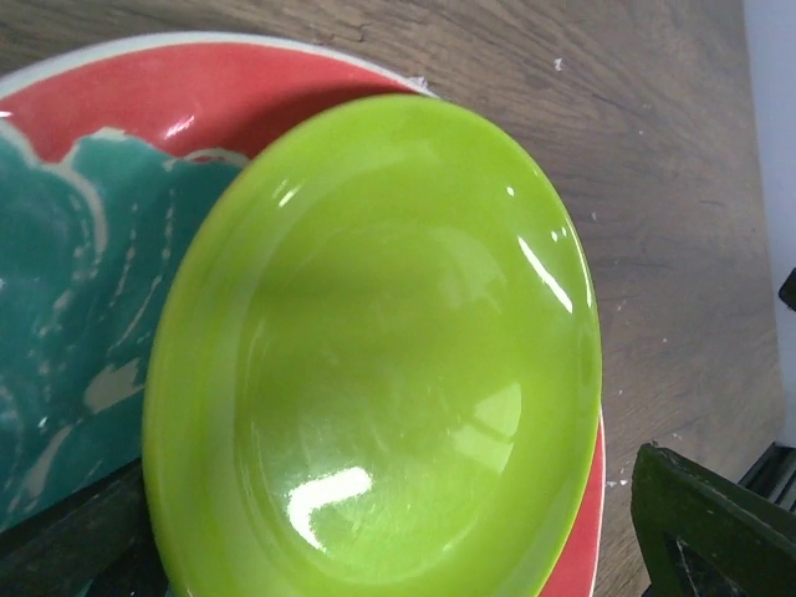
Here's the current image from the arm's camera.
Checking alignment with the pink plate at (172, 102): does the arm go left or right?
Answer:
left
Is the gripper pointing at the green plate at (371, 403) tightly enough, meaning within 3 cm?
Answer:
yes
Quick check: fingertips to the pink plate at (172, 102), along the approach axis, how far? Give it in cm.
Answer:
about 2.7 cm
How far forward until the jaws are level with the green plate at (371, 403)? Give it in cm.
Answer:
about 3.6 cm
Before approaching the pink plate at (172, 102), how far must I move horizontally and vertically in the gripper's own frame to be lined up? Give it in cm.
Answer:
left 4.4 cm / up 6.7 cm
